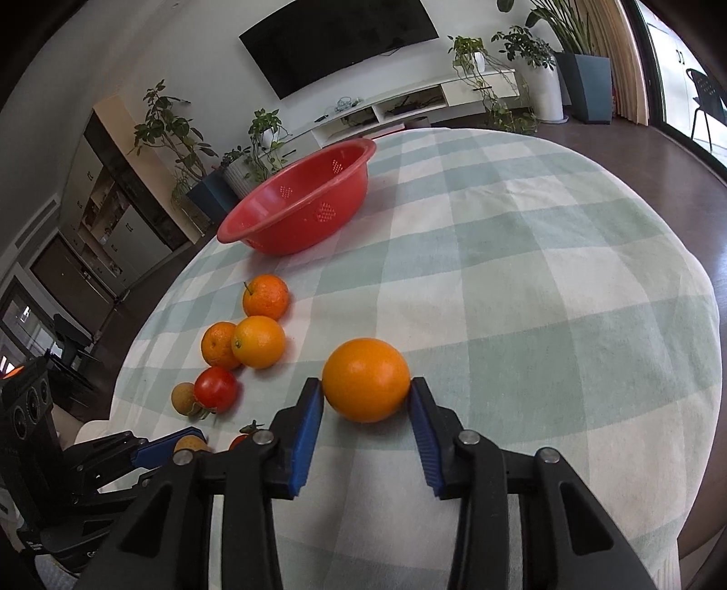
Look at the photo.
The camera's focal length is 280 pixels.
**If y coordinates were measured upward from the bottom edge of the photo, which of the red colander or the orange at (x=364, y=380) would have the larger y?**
the red colander

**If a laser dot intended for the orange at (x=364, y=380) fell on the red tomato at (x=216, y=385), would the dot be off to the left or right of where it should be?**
left

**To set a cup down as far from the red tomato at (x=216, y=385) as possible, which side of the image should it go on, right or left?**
right

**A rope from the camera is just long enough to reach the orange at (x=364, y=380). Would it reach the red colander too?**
no

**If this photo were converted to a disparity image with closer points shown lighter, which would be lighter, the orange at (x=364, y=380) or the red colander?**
the orange

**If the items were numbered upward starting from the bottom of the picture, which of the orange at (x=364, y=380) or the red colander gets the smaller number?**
the orange

